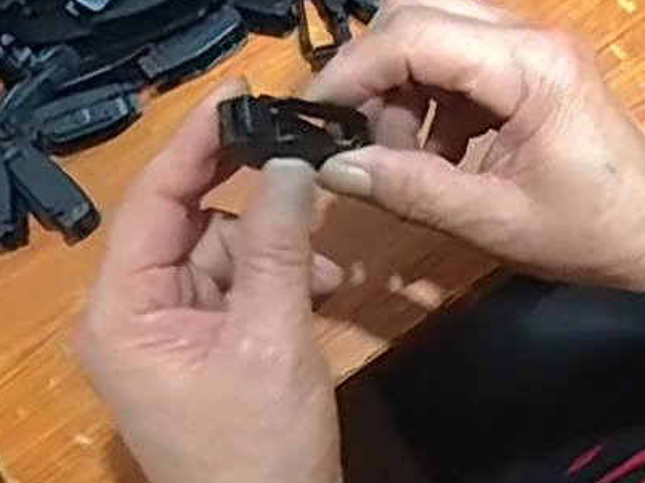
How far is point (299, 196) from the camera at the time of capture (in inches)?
10.72

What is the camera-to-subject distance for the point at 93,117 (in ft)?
1.35

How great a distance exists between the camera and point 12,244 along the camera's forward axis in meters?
0.41

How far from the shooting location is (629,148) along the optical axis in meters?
0.27

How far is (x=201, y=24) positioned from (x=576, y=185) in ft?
0.70

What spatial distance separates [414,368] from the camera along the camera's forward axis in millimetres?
498

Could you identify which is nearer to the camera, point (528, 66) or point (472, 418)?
point (528, 66)

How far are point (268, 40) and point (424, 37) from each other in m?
0.18

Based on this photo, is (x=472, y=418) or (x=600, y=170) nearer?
(x=600, y=170)

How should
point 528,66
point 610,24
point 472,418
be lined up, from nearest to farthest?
point 528,66
point 610,24
point 472,418

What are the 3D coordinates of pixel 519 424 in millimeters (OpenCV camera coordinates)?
(103, 96, 471)

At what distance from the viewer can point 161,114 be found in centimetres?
42.0

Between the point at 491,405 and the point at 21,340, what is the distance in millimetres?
231

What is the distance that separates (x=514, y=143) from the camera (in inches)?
10.71

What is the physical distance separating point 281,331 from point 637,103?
0.726ft

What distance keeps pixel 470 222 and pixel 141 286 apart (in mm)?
98

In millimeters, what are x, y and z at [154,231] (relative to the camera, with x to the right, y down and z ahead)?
(-48, -3, 278)

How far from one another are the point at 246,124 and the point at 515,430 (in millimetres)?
270

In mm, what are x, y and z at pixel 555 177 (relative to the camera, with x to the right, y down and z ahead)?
(70, -19, 266)

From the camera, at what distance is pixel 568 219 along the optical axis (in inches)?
10.60

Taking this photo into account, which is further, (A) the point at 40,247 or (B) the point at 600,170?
(A) the point at 40,247

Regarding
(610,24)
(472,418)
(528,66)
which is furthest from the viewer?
(472,418)

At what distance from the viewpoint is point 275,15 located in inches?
16.71
